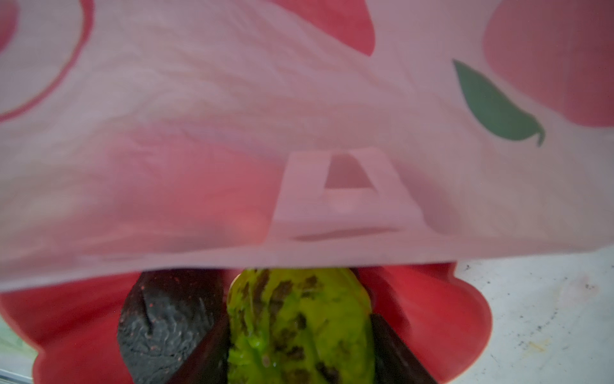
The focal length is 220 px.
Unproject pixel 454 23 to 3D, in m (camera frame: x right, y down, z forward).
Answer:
(0.075, -0.082, 0.104)

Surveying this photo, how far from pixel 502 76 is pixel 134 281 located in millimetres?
241

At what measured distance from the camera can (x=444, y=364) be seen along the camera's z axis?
13.2 centimetres

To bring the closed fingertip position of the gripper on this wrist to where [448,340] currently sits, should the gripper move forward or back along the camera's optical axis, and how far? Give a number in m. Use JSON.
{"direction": "forward", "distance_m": 0.035}

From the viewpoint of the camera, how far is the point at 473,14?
10.3 cm

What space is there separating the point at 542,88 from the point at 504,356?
231 millimetres

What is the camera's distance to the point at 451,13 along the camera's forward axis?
0.103 meters

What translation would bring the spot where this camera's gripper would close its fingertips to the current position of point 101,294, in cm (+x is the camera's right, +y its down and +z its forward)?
(-11.6, -0.1, 3.2)

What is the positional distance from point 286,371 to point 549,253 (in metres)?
0.216

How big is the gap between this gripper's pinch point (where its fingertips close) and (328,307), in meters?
0.031

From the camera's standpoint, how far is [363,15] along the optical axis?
10.1 centimetres

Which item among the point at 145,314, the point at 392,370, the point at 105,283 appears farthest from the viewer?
the point at 105,283

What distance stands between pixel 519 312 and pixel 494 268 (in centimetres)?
6.2

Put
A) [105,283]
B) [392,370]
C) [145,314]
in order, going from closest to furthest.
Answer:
[392,370], [145,314], [105,283]

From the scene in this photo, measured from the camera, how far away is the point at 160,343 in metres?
0.108

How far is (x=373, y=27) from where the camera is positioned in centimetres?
10.3

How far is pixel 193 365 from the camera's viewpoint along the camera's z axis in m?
0.066

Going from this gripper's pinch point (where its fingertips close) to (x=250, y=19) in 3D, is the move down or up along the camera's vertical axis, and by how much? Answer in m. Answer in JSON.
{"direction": "up", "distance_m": 0.130}

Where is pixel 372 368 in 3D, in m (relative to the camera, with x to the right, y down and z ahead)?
(0.025, 0.053, 0.074)

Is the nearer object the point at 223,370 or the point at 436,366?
the point at 223,370

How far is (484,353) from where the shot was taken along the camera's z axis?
0.207m

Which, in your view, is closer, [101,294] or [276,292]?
[276,292]

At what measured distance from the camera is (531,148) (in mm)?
130

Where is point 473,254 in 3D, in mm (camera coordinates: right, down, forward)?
(127, 35, 157)

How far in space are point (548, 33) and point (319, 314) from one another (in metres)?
0.167

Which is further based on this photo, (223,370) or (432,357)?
(432,357)

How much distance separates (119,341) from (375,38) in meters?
0.191
